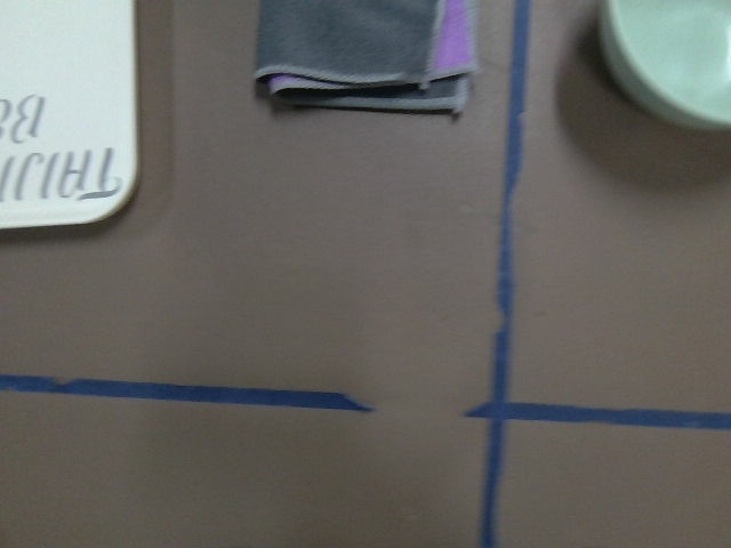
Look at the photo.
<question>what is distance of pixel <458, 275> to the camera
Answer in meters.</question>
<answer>About 0.319 meters</answer>
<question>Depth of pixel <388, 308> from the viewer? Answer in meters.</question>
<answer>About 0.320 meters</answer>
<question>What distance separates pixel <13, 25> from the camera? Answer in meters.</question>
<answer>About 0.336 meters</answer>
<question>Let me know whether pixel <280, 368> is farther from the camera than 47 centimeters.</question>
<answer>No</answer>
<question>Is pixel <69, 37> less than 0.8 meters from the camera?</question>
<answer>Yes</answer>
